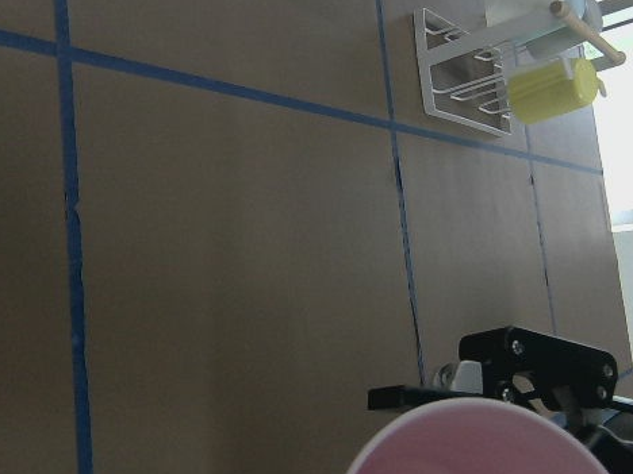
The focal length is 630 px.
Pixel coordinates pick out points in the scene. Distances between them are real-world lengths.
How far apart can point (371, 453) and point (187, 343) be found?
239mm

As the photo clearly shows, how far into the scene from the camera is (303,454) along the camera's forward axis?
52.7cm

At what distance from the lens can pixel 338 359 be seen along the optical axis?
57.9 centimetres

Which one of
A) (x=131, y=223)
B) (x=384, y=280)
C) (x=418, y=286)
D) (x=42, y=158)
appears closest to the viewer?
(x=42, y=158)

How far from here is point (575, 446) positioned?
243 millimetres

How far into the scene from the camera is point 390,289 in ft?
2.159

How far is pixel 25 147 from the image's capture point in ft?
1.216

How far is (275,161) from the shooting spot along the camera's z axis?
0.544 meters

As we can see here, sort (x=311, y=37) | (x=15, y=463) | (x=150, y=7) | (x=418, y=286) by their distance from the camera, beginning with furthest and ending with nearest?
(x=418, y=286), (x=311, y=37), (x=150, y=7), (x=15, y=463)

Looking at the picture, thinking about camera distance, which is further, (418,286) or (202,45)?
(418,286)

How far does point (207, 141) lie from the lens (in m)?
0.485

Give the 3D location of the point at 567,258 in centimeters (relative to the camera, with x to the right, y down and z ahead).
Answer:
(42.4, 3.6, 108.6)

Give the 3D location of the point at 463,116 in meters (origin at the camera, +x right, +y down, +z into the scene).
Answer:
(0.196, -0.161, 0.845)

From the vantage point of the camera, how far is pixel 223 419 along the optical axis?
46.5 centimetres

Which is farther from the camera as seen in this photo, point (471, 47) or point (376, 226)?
point (471, 47)

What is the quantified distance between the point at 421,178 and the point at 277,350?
1.026 ft

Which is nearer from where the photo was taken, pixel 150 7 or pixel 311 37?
pixel 150 7

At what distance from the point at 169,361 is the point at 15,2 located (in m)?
0.253

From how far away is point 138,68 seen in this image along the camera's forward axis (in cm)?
44.3

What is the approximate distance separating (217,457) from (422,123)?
467mm

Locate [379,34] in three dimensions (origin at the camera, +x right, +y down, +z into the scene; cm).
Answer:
(7.1, -22.9, 70.7)

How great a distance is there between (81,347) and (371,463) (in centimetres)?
21.9
